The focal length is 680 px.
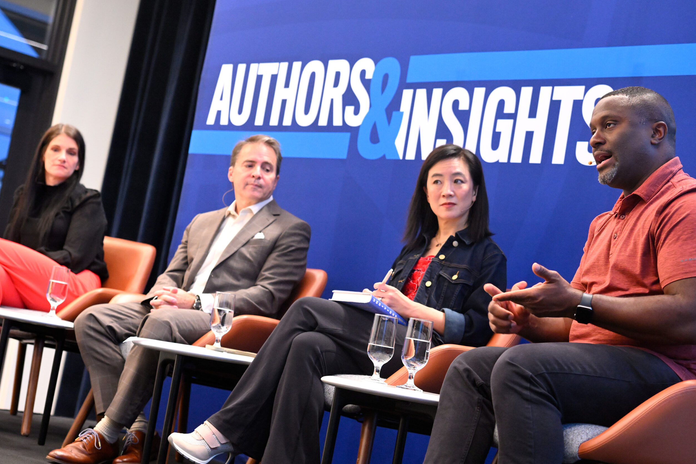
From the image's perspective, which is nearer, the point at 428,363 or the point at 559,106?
the point at 428,363

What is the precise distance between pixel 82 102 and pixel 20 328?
2384 mm

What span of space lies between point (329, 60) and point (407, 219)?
4.60 feet

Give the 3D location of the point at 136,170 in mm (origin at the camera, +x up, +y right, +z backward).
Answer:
(454, -1563, -5047)

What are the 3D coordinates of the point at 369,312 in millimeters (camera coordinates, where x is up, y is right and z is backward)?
(-303, 79, -2562)

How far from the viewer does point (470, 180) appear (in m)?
2.94

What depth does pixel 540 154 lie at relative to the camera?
3.21 meters

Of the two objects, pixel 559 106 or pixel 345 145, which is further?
pixel 345 145

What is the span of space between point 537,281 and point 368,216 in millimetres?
1014

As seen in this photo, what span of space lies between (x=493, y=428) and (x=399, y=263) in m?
1.22

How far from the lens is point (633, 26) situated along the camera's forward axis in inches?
121

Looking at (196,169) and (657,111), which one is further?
(196,169)

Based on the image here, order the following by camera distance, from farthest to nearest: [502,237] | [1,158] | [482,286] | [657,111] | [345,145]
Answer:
1. [1,158]
2. [345,145]
3. [502,237]
4. [482,286]
5. [657,111]

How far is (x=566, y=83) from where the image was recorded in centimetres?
319

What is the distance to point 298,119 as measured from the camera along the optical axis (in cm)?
413

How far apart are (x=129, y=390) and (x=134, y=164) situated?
8.40 ft

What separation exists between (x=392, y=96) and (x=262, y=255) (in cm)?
113

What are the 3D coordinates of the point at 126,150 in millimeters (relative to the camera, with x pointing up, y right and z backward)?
(617, -1685, -5187)

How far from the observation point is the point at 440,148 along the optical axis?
3019 mm

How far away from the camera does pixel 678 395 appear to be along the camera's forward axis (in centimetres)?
166

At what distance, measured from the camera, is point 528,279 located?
3.14 metres

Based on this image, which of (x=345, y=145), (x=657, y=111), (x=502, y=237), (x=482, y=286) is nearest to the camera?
(x=657, y=111)

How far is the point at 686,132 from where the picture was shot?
2.88m
